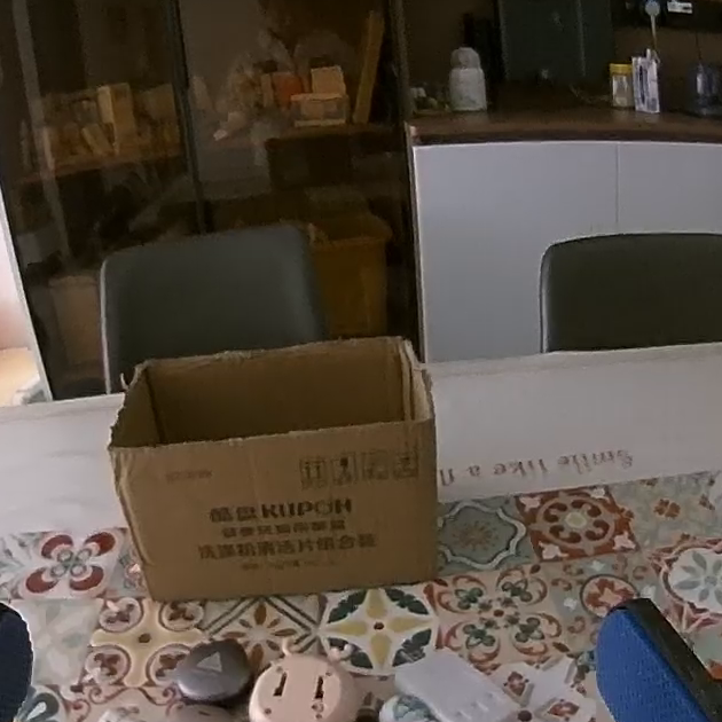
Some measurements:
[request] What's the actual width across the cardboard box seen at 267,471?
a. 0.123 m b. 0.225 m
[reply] b.
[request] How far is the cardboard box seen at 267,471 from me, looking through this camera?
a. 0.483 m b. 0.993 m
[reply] a.
